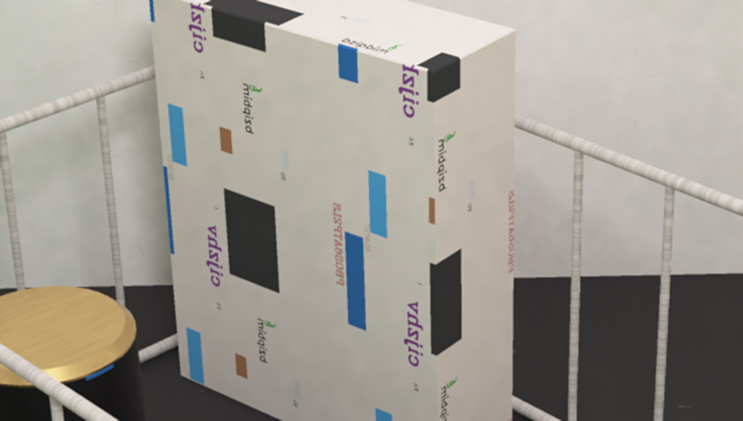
So how far away from us is pixel x=478, y=417 in this picture, in inches?

33.2

At what distance from the camera does pixel x=449, y=276 appear, in inches?

31.2

Along the viewing direction, how far away is pixel x=105, y=359, in inches?

28.9

What's the z-distance of pixel x=314, y=388 from the camera, in inches?

33.9

Range to pixel x=23, y=188, in inches?

38.6

